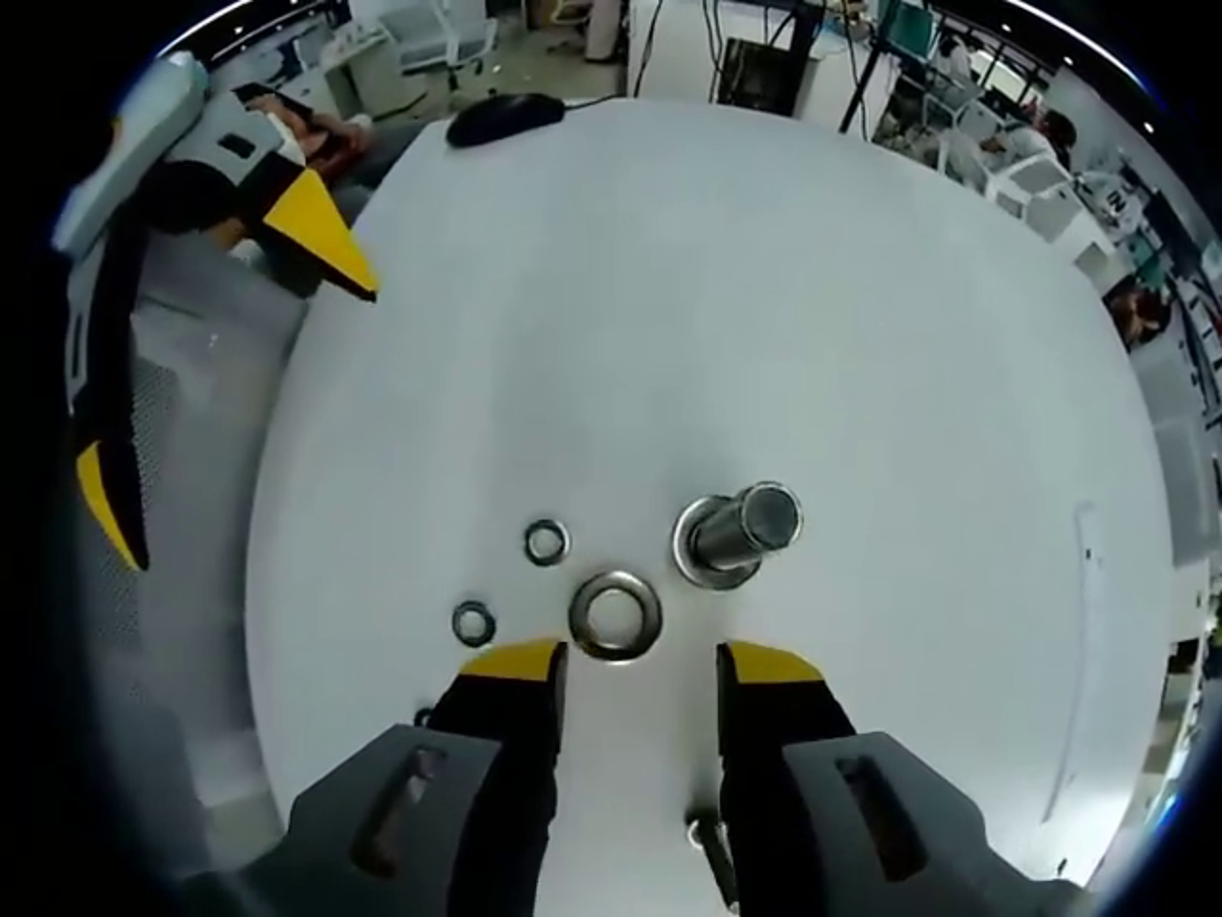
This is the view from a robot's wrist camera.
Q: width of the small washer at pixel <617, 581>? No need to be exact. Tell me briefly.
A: Something like 3 centimetres.
